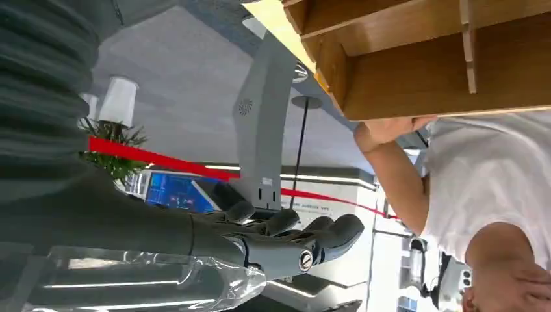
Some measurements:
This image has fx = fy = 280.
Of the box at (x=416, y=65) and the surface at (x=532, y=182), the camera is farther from the surface at (x=532, y=182).
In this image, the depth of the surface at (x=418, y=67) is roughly 21.9 cm.
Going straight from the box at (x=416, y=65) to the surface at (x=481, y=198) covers 67.3 cm.
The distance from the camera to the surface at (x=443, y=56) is 21.0 cm.
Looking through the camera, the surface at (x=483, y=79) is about 18.9 cm away.
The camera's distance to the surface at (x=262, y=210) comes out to 126.1 cm.
